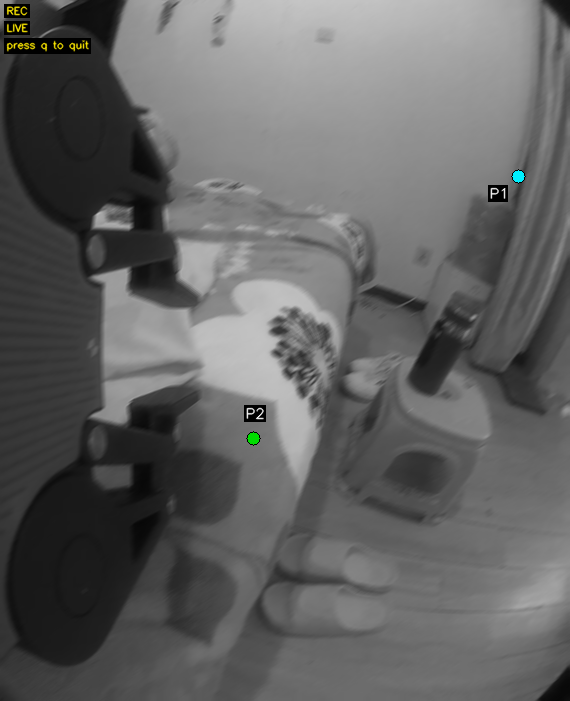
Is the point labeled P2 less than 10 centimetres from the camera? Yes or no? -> No
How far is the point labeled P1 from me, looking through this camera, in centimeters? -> ~107.5 centimetres
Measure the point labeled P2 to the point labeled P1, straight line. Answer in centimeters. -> ~173.8 centimetres
